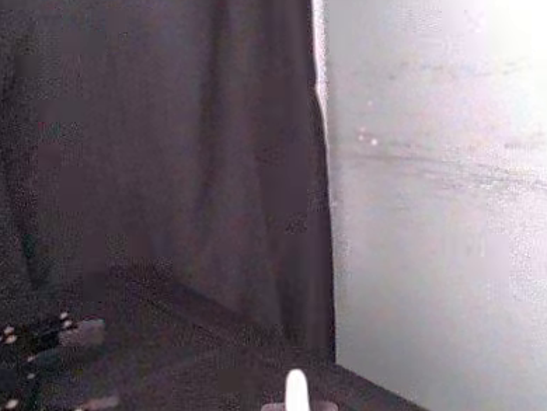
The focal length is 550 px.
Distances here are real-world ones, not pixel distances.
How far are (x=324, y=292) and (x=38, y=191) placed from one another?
49.7 centimetres

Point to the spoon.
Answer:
(293, 396)

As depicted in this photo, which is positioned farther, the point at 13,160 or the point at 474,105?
the point at 13,160

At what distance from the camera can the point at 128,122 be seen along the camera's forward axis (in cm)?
84.7

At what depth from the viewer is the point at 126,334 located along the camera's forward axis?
679mm

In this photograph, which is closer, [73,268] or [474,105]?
[474,105]

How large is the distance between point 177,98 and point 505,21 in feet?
1.556

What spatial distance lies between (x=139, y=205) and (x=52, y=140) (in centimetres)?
16.9

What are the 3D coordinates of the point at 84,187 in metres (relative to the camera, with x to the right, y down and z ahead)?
(-0.291, -0.028, 0.846)

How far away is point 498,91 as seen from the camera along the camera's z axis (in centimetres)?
69.8

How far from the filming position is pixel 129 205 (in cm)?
88.6

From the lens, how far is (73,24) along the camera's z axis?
0.771m

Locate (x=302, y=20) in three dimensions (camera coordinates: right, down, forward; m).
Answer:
(0.045, -0.290, 0.869)

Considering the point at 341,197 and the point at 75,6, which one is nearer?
the point at 75,6

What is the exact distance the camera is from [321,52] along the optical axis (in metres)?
0.894

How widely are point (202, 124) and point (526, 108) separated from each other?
0.471m

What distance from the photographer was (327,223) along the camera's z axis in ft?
3.087

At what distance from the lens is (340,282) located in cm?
98.6
